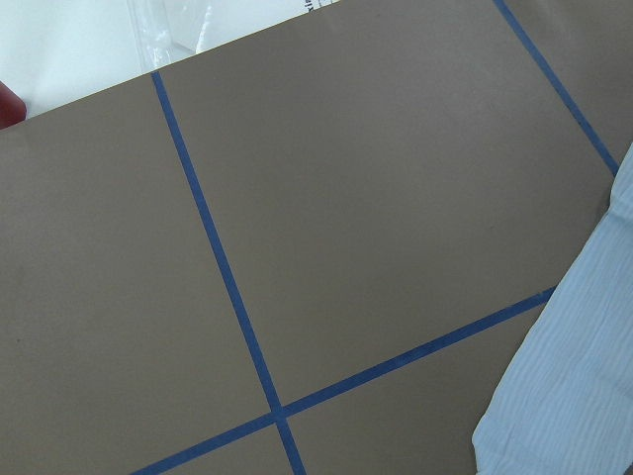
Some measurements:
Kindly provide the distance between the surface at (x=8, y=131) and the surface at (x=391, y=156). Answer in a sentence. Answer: Taking depth into account, the surface at (x=8, y=131) and the surface at (x=391, y=156) are 430 millimetres apart.
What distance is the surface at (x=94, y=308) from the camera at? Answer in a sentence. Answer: In this image, the depth of the surface at (x=94, y=308) is roughly 451 millimetres.
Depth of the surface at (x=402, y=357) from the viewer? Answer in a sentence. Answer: Looking through the camera, the surface at (x=402, y=357) is about 422 millimetres away.
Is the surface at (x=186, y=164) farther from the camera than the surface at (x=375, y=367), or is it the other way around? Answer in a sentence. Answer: Ranking the surface at (x=186, y=164) and the surface at (x=375, y=367) by depth, the farther comes out as the surface at (x=186, y=164).
